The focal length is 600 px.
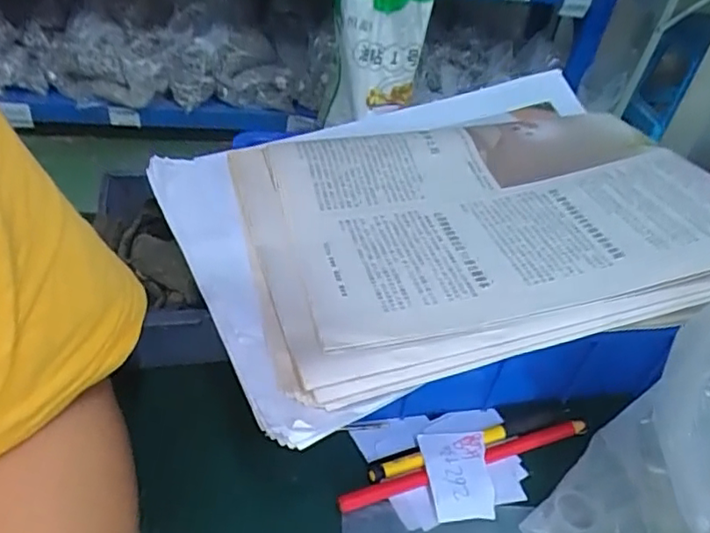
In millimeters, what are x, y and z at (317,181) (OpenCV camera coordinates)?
(-25, -56, 391)

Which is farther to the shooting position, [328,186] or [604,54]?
[604,54]

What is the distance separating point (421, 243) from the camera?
33.5cm

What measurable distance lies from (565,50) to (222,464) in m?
1.580

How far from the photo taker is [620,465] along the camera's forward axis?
0.339m

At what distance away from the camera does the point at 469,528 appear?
32.5 cm

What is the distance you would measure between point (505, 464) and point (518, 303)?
119mm

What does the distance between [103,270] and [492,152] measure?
0.265 meters

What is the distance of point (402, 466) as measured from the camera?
33.9 cm

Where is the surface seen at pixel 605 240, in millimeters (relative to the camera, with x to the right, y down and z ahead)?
(135, -14, 319)

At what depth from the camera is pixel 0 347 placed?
0.201 meters

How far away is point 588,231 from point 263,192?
20.1 centimetres

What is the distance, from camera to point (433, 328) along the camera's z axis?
0.275 meters

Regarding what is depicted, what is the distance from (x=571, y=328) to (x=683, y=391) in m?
0.053

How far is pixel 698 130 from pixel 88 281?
368mm

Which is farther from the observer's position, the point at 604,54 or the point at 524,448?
the point at 604,54

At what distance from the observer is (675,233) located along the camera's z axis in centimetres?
31.0

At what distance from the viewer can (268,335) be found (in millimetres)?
285

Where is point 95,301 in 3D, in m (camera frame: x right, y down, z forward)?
(-0.109, 0.015, 0.252)

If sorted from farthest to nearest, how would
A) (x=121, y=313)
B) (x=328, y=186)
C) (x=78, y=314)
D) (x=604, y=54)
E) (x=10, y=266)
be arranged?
(x=604, y=54), (x=328, y=186), (x=121, y=313), (x=78, y=314), (x=10, y=266)

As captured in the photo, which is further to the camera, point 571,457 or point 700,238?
point 571,457

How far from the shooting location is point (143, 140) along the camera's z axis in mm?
2542

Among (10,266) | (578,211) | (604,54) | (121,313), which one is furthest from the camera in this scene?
(604,54)
